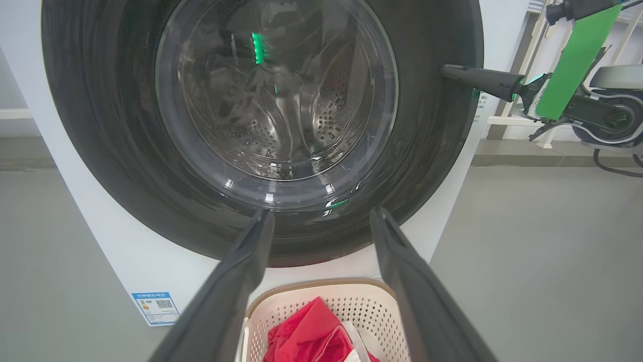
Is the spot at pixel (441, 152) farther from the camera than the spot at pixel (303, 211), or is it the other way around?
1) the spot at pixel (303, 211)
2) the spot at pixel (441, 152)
1) the spot at pixel (303, 211)
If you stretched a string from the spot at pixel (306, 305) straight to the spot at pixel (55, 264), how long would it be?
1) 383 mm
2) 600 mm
2) 600 mm
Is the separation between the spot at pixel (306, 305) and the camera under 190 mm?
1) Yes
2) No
2) No
